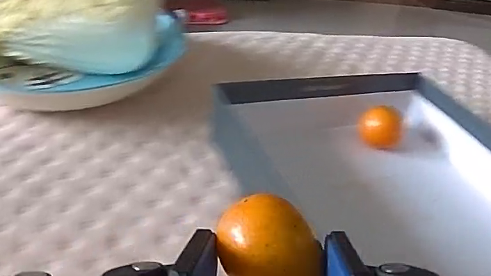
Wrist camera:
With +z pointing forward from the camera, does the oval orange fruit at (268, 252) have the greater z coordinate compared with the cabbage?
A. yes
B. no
B.
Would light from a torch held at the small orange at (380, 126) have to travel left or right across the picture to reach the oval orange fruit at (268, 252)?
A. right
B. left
B.
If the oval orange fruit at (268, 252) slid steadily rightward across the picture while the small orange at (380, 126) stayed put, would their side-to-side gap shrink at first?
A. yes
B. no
A.
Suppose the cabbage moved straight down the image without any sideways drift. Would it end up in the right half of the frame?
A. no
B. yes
A.
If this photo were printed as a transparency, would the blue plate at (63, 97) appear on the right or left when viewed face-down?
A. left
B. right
B.
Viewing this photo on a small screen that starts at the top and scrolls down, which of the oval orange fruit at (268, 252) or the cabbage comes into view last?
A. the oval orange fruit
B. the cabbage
A.
